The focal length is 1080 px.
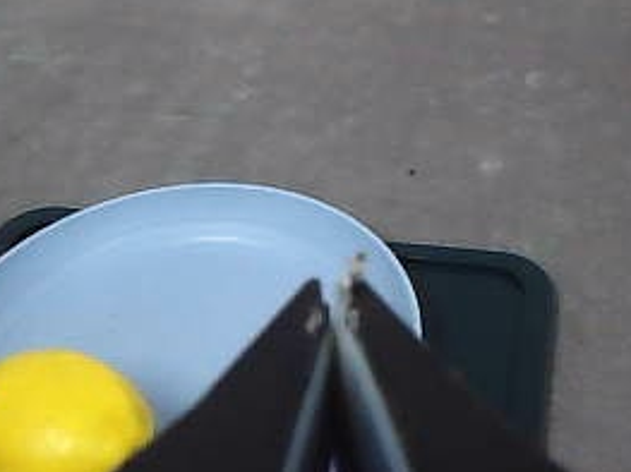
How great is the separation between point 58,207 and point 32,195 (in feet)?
0.082

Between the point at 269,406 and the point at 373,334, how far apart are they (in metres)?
0.018

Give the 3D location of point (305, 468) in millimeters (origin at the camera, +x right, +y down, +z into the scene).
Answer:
(-1, 21, 104)

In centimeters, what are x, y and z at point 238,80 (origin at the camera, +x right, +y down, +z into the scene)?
(-4.6, -9.2, 63.3)

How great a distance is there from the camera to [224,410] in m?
0.098

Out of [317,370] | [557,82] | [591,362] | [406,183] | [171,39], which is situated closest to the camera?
[317,370]

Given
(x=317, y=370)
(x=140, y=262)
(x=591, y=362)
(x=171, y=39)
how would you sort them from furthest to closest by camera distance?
(x=171, y=39) → (x=140, y=262) → (x=591, y=362) → (x=317, y=370)

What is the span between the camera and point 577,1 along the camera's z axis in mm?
674

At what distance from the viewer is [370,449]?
10.3 centimetres

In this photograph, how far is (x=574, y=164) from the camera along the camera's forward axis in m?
0.553

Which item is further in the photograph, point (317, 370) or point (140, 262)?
point (140, 262)

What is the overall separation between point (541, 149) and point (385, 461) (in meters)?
0.486

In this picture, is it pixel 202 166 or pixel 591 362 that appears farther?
pixel 202 166

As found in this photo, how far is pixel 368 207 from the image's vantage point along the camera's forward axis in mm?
541

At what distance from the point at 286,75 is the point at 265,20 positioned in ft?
0.222

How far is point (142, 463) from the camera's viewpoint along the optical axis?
90 millimetres

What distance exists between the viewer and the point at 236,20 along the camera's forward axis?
686 mm

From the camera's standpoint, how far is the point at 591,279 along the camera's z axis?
19.36 inches

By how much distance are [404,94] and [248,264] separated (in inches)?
6.62

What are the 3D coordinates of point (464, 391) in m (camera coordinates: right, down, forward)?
(0.014, 0.014, 0.103)

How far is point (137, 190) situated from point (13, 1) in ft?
0.787

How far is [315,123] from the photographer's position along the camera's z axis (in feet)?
1.958

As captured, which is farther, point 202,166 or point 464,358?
point 202,166
